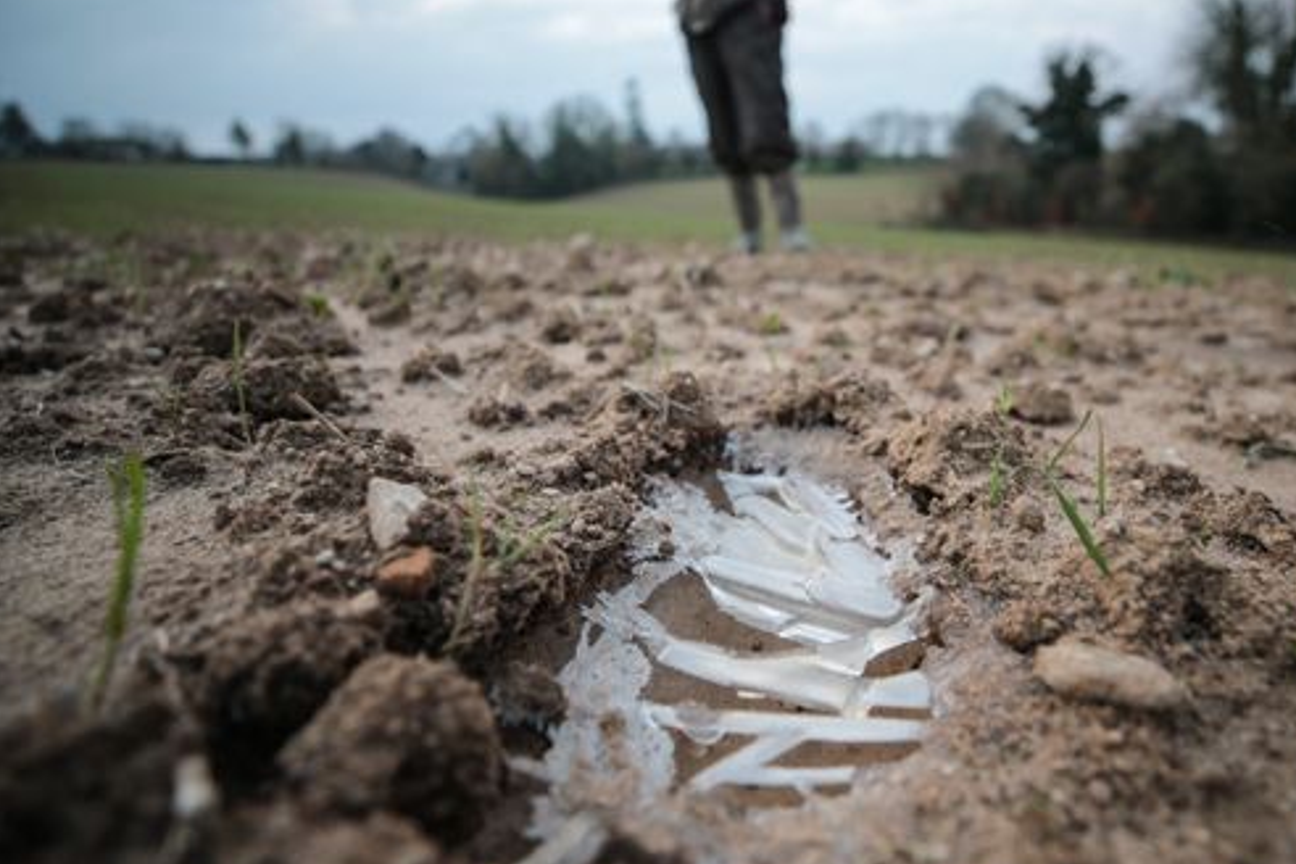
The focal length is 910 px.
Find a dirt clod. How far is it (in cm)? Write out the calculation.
Pixel: (401, 746)
Opposite edges: (288, 744), (496, 752)
Size in the image = sqrt((496 - 288)^2 + (752 - 744)^2) = 208 px
Real size ≈ 7.0 cm
Distance = focal length * real size / size in the image = 910 * 7.0 / 208 = 30.6 cm
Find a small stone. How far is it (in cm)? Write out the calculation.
Pixel: (1107, 675)
Opposite edges: (1033, 659), (1184, 696)
Size in the image = sqrt((1184 - 1033)^2 + (696 - 659)^2) = 155 px
Real size ≈ 6.0 cm
Distance = focal length * real size / size in the image = 910 * 6.0 / 155 = 35.2 cm
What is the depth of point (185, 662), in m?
0.324
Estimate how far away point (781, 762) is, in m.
0.355
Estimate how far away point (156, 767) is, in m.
0.267
